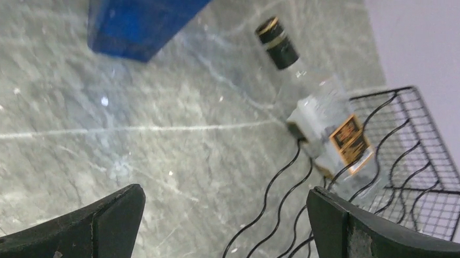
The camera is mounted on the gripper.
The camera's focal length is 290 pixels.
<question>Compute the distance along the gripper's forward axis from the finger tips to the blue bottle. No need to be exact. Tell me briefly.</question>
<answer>5 in.</answer>
